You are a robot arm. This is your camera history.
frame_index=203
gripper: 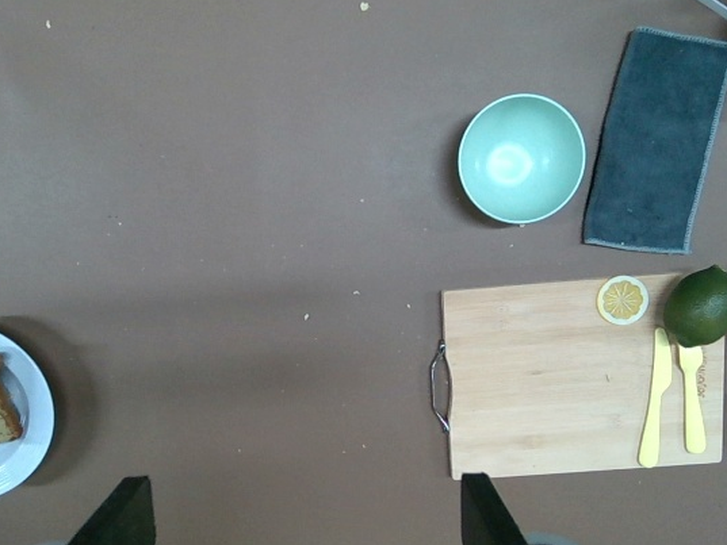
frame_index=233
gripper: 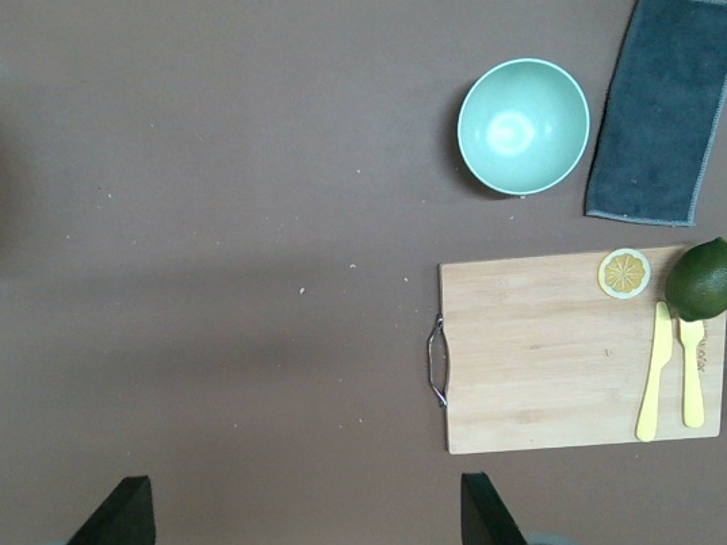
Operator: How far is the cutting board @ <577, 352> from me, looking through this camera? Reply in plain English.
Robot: Relative to the camera, the cutting board @ <577, 352> sits at a depth of 24.5 in.
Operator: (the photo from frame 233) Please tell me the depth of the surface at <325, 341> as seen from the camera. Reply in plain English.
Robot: The surface at <325, 341> is at a depth of 24.7 in.
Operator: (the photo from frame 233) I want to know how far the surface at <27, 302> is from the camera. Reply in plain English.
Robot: By my estimate, the surface at <27, 302> is 24.2 in from the camera.
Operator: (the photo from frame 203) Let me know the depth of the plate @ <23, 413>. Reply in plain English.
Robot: In camera coordinates, the plate @ <23, 413> has a depth of 24.1 in.
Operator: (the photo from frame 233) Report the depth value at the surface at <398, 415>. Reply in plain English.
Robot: The camera is separated from the surface at <398, 415> by 25.4 in.
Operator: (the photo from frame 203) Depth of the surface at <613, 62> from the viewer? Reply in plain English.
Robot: From the lens, the surface at <613, 62> is about 23.6 in away.
